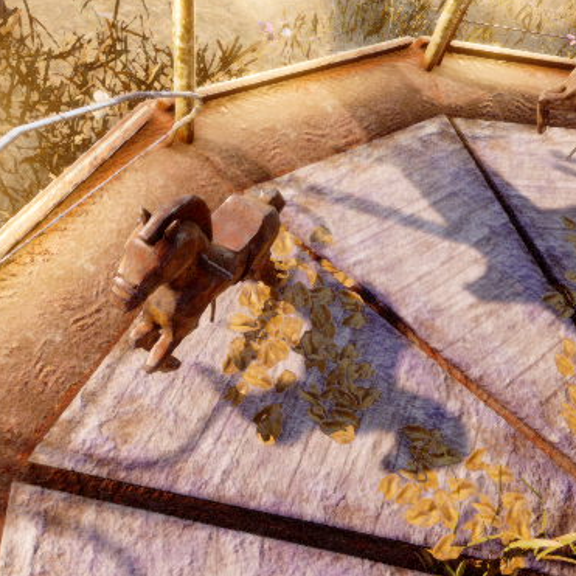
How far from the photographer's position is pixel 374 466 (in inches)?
83.7

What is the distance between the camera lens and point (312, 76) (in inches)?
132

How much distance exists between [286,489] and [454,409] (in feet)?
2.96

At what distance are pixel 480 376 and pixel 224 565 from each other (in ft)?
4.90

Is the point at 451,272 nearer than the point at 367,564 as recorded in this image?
No

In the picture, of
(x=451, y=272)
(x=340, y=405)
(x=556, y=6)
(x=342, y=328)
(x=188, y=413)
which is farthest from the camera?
(x=556, y=6)

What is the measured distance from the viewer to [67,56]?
507 centimetres

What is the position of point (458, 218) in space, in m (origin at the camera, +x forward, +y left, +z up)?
(3.02, -1.04, 0.42)

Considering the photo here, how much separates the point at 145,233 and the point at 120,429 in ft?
3.48

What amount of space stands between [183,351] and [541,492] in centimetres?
176

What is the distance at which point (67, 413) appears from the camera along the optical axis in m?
2.02

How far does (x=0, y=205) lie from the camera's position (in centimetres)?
434

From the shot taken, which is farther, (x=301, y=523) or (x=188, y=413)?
(x=188, y=413)

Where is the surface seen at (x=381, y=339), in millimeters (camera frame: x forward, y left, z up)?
(2454, -468, -262)

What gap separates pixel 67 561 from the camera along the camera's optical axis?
5.69 ft

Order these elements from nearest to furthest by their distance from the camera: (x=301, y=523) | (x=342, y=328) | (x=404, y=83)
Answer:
(x=301, y=523)
(x=342, y=328)
(x=404, y=83)

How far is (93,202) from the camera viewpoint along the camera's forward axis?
8.23 ft

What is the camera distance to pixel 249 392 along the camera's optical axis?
7.26 ft

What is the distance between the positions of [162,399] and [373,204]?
5.42 ft

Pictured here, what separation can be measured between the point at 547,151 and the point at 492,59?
2.95 ft

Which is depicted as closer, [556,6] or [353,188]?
[353,188]

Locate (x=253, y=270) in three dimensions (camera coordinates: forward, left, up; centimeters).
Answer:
(239, 16, 7)

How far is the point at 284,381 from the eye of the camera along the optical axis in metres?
2.26
